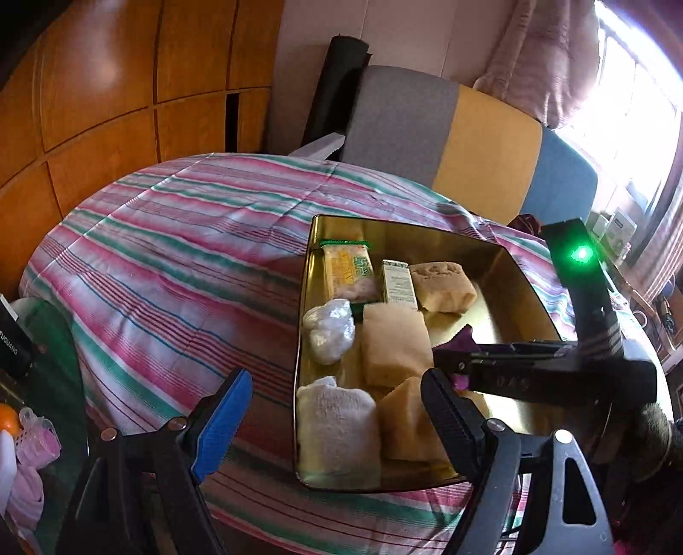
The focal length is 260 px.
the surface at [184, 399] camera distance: 17 centimetres
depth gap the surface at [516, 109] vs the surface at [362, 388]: 43 centimetres
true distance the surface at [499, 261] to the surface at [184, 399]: 40 centimetres
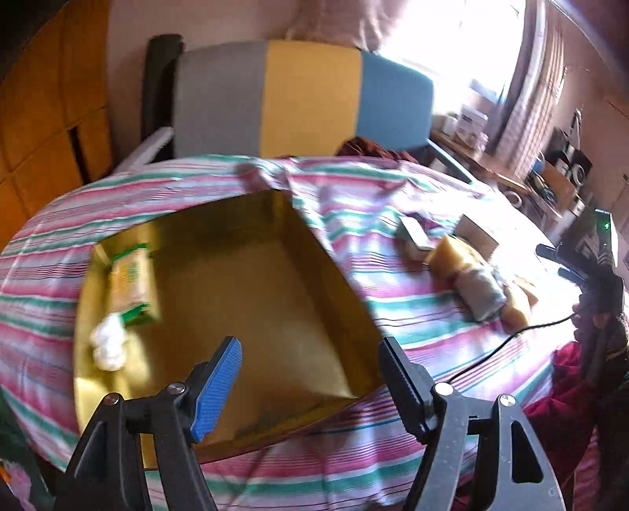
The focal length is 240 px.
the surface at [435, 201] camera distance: 48 centimetres
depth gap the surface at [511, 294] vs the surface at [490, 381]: 6 centimetres
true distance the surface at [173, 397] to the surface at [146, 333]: 20 centimetres
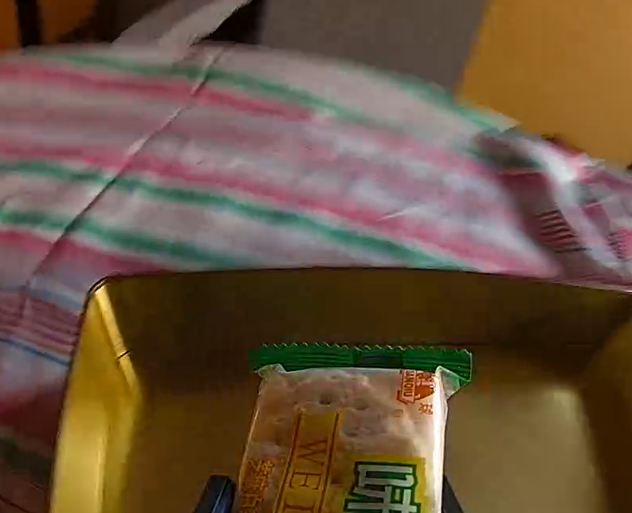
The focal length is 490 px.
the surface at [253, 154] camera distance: 32 centimetres
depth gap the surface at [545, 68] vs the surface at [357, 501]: 65 centimetres
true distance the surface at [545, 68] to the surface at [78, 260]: 80 centimetres
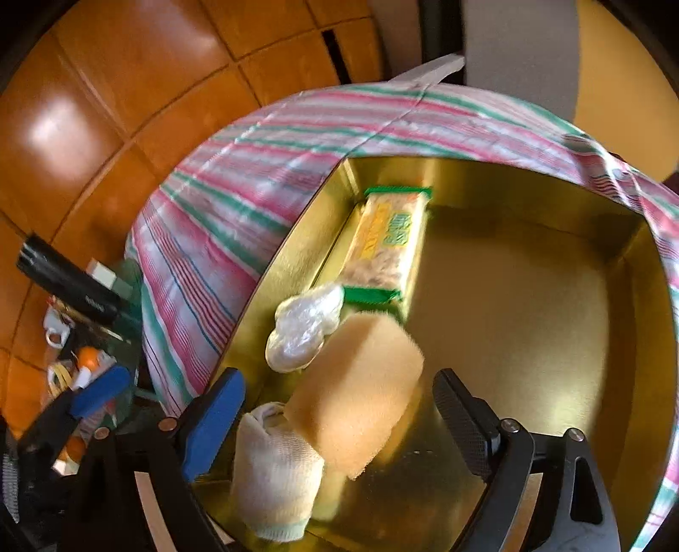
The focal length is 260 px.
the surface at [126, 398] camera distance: 22 centimetres
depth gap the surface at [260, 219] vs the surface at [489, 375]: 14 centimetres
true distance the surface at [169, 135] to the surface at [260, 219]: 56 centimetres
